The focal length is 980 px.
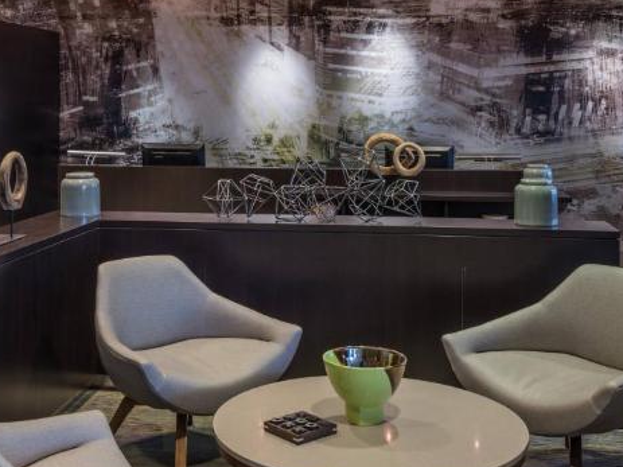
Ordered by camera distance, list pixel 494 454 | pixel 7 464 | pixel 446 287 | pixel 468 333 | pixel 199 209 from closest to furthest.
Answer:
pixel 7 464 < pixel 494 454 < pixel 468 333 < pixel 446 287 < pixel 199 209

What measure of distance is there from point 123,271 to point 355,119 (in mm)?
6778

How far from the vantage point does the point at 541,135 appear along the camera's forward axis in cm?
1047

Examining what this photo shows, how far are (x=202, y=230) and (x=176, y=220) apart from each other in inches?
7.9

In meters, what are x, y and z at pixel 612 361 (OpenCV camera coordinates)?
(1.18, 0.50, 3.85)

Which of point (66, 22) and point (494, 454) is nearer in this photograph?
point (494, 454)

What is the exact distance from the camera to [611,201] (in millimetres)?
10571

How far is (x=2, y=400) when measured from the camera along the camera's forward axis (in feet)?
12.3

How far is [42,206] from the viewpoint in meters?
9.86

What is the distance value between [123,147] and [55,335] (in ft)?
21.8

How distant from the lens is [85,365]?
4904 mm

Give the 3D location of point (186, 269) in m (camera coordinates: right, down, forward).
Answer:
(-0.55, 0.16, 4.31)

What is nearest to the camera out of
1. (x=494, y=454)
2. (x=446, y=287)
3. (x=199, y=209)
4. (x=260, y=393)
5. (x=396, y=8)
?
(x=494, y=454)

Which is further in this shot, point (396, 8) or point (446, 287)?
point (396, 8)

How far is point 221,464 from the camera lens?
12.9 feet

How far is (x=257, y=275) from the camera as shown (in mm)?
4866

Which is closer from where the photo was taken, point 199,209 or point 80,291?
point 80,291

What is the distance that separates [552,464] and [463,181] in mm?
4401

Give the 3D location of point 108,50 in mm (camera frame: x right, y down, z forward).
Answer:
(-2223, -1990, 10805)

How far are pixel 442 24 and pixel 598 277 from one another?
689 centimetres

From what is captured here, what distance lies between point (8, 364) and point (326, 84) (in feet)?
23.6

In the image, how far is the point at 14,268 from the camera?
12.7 ft

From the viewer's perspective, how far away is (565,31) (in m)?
10.4
